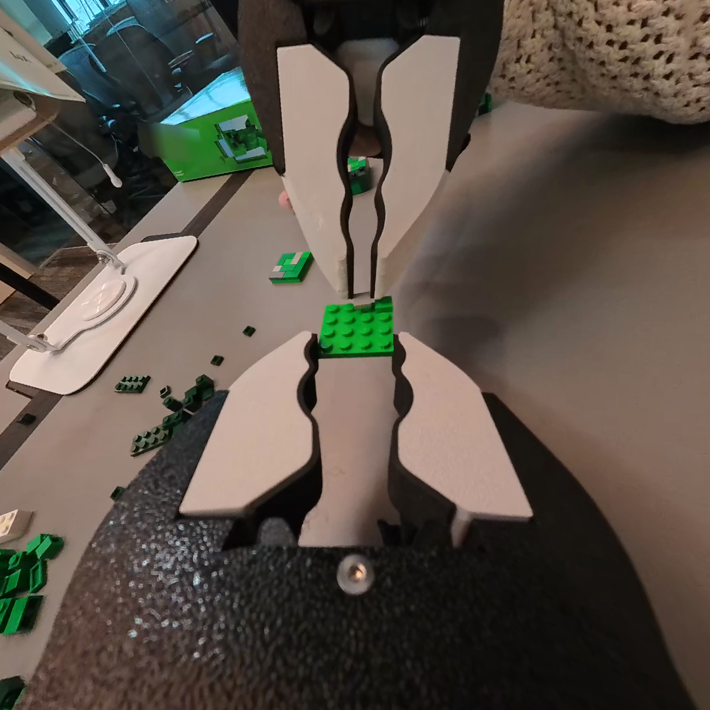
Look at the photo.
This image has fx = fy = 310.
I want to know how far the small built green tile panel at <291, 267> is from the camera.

Roughly 27.9 cm.

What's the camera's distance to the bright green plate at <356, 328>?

Roughly 13.6 cm.

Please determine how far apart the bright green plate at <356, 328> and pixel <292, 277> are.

Roughly 15.5 cm.

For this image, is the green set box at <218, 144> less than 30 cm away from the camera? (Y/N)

N.

